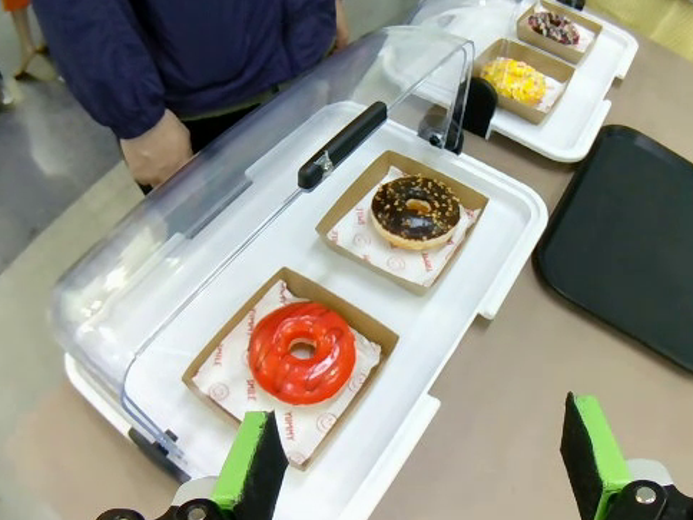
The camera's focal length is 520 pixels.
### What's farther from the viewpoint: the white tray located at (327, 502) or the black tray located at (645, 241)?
the black tray

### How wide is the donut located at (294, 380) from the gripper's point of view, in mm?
89 mm

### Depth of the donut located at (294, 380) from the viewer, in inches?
16.0 in

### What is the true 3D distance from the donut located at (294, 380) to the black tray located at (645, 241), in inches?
17.7 in

